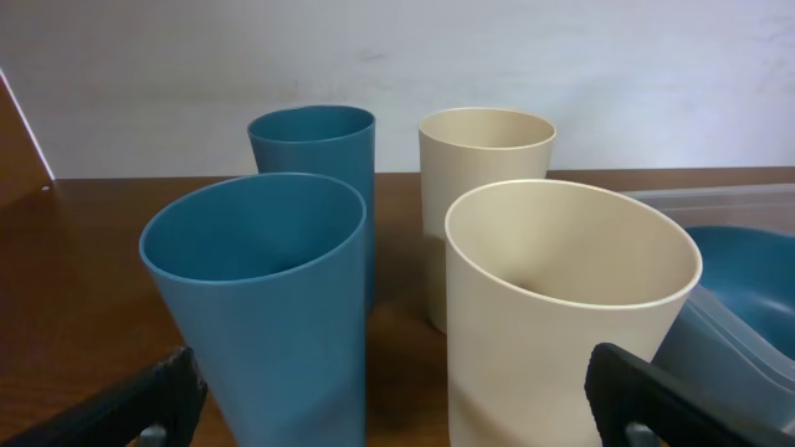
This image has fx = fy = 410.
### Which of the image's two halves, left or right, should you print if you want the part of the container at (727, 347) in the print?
right

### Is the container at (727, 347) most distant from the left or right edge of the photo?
left

